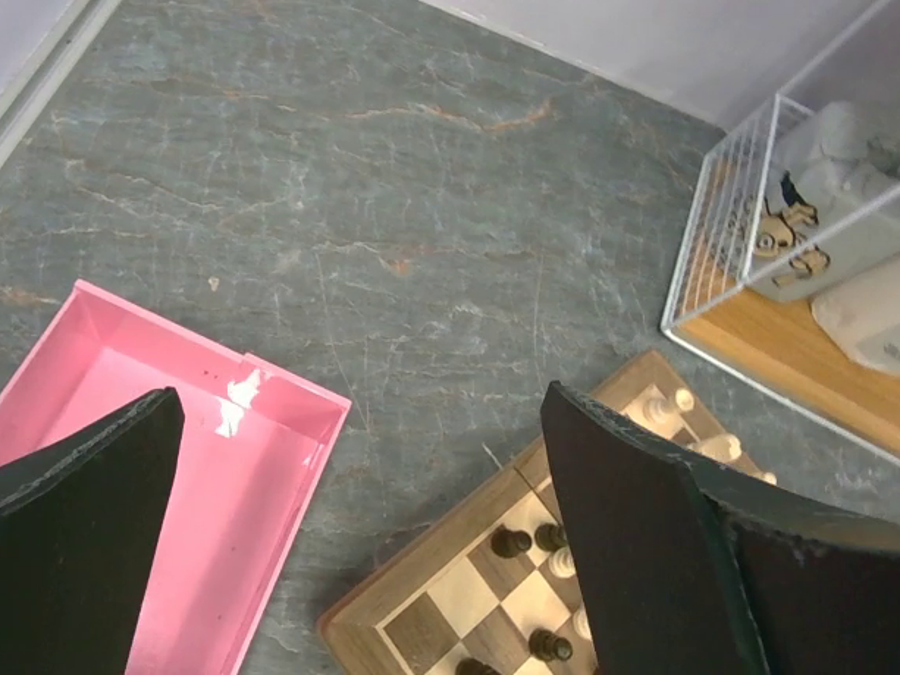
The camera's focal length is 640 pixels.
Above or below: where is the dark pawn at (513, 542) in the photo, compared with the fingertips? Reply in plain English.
The dark pawn at (513, 542) appears below the fingertips in the photo.
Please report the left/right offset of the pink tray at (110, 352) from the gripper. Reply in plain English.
15.0 centimetres to the left to line up with the pink tray.
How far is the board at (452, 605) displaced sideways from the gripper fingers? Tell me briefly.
Looks like 4.6 centimetres to the right.
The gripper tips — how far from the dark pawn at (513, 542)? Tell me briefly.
It's 22.5 centimetres.
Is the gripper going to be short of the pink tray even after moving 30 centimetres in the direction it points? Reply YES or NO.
NO.
